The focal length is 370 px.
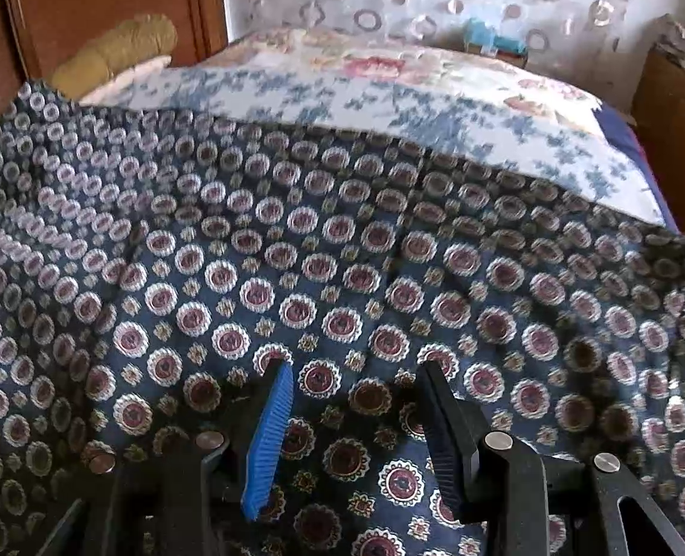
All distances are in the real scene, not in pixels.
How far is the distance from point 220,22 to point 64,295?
7.674 ft

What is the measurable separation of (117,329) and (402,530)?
0.14 meters

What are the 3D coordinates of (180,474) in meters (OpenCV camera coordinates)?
(-0.035, 0.043, 0.068)

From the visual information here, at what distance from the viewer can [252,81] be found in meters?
0.33

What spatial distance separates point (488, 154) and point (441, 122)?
5.3 cm

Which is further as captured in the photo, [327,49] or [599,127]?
[327,49]

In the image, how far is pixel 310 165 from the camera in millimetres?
209

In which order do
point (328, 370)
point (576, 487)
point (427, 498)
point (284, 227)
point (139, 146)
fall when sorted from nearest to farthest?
point (576, 487)
point (427, 498)
point (328, 370)
point (284, 227)
point (139, 146)

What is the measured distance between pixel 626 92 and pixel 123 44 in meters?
2.21

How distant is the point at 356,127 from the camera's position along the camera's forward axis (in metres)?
0.27

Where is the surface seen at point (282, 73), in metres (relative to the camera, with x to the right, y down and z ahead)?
(-0.063, -0.210, 0.341)

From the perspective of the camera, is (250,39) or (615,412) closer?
(615,412)

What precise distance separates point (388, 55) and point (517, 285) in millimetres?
1231

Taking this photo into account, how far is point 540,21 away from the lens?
1346 millimetres

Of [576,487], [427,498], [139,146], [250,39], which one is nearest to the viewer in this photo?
[576,487]

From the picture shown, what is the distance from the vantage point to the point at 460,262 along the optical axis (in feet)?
0.55

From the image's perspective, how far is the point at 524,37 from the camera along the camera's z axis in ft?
4.74

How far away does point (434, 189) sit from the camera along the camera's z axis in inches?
7.73

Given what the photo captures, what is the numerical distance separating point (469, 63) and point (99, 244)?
1.32 m

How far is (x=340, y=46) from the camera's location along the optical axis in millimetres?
1165

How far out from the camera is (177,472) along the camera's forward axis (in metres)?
0.07

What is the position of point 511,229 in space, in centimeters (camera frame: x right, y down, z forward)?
(8.8, -2.5, 17.9)
